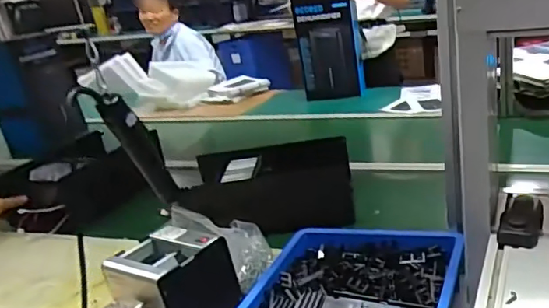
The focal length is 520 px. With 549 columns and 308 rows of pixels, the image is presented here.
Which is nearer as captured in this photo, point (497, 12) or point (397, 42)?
point (497, 12)

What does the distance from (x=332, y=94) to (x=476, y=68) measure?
151.3 cm

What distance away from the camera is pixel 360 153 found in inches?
92.24

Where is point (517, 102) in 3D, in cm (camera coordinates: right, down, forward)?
(74.6, -16.5, 150.3)

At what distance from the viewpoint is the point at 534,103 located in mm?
1505

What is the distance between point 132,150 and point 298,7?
4.159ft

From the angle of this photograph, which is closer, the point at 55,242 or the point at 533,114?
the point at 55,242

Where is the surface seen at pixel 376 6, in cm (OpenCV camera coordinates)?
(44.3, -62.6, 222.6)

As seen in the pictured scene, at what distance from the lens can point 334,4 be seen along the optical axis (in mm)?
1963

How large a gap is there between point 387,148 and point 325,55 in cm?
59.2

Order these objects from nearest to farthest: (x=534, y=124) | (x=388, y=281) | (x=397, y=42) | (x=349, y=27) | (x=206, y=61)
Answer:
(x=388, y=281) < (x=534, y=124) < (x=349, y=27) < (x=397, y=42) < (x=206, y=61)

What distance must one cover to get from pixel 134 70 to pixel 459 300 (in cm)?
243.1

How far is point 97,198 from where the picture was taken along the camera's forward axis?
4.512 ft

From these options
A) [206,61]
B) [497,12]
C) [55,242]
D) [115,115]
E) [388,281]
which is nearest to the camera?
[497,12]

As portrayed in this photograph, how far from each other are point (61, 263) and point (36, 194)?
337mm

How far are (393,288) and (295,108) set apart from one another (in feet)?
4.768

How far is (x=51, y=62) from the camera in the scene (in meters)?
2.249

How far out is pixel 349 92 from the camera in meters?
2.078

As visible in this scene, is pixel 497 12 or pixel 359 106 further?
pixel 359 106

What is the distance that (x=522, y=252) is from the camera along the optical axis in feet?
1.928

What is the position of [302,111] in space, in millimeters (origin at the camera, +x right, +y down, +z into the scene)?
(124, -167, 2119)

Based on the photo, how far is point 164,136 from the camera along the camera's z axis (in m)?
2.453

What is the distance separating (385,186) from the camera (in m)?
1.503
